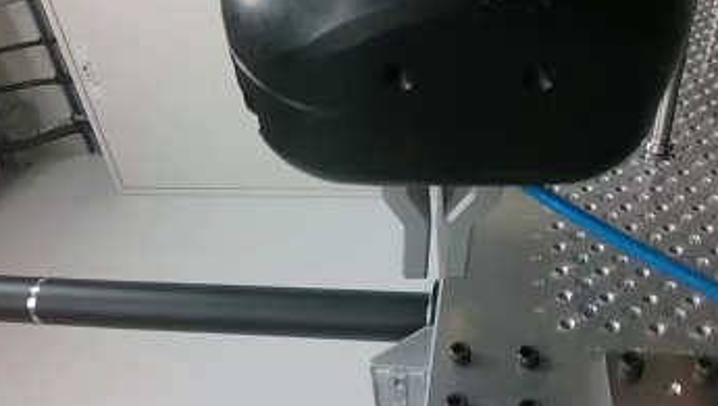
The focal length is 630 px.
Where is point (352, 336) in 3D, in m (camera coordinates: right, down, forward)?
(-0.004, 0.078, 0.366)

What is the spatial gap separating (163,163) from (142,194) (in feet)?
0.443

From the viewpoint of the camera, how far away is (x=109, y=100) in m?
1.619

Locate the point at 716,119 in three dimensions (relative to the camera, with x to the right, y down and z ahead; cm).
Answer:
(25.5, -5.9, 44.5)

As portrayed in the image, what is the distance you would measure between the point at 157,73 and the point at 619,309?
143.3cm

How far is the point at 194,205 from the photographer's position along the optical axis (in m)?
1.701

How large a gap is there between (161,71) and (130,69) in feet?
0.258

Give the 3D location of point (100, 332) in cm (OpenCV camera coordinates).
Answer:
(-54.3, 27.3, 135.3)

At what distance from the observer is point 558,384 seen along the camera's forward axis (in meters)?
0.267

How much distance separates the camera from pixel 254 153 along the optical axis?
1.631m

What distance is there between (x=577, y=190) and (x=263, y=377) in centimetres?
92.6

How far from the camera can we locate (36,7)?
1.756m

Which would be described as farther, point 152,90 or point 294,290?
point 152,90

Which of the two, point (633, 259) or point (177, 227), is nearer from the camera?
point (633, 259)

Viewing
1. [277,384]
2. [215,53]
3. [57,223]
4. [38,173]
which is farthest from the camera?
[38,173]

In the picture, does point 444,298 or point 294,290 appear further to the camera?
point 294,290

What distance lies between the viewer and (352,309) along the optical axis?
14.38 inches

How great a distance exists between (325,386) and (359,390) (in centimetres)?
6.4

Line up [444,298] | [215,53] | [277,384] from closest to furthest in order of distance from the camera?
[444,298]
[277,384]
[215,53]

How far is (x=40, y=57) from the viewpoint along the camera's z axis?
1836mm

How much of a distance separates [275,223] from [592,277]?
4.305 ft

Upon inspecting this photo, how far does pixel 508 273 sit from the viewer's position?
13.05 inches

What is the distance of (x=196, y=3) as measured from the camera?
142.6 cm
